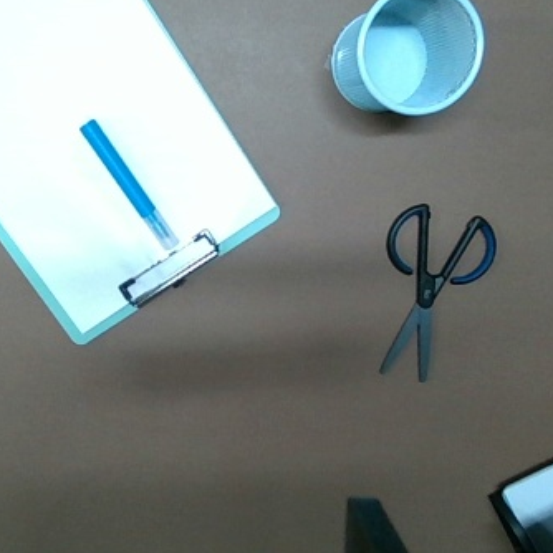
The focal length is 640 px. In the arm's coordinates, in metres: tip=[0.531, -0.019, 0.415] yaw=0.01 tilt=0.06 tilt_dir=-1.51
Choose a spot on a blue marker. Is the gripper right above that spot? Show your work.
Blue marker: pixel (93, 133)
Where the gripper would land: (187, 266)
Error right in the picture ≈ -0.077 m
Error up in the picture ≈ 0.116 m
Picture right, in the arm's axes = (cos(yaw), sin(yaw)) = (cos(0.01), sin(0.01)) = (1.000, 0.010)
Picture up, in the arm's axes = (-sin(yaw), cos(yaw)) = (-0.010, 1.000)
Move = error right · picture right + error up · picture up = -0.077 · (1.000, 0.010) + 0.116 · (-0.010, 1.000) = (-0.078, 0.115) m
Target = tip + move = (0.531, -0.019) + (-0.078, 0.115) = (0.453, 0.096) m
Length of the move = √((-0.078)² + 0.115²) = 0.139 m
Lined up (within 0.02 m)? 0.139 ≥ 0.02, so no
